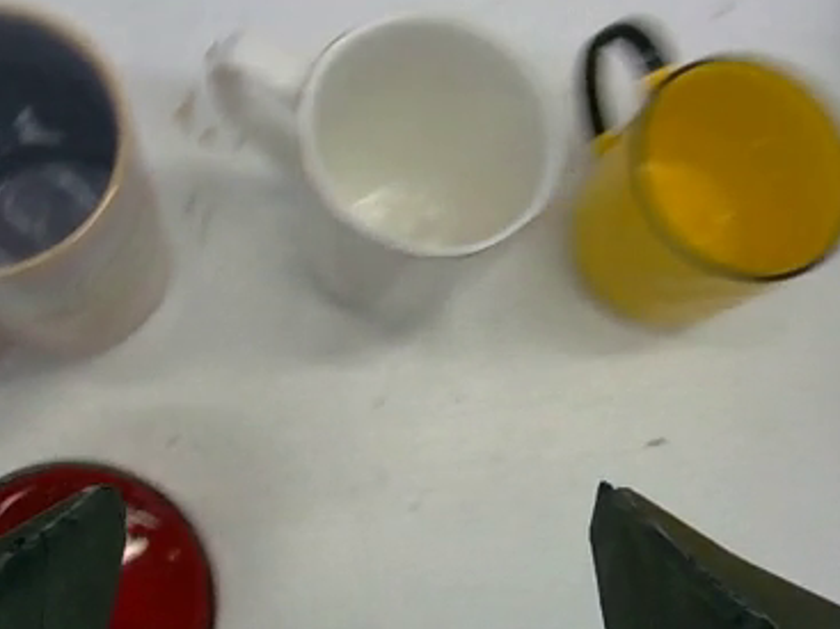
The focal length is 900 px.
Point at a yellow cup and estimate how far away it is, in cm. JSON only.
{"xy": [722, 190], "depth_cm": 38.8}
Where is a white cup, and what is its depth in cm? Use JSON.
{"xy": [417, 126], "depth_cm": 31.7}
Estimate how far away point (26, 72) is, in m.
0.28
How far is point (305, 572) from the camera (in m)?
0.36
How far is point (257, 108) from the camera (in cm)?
29.5
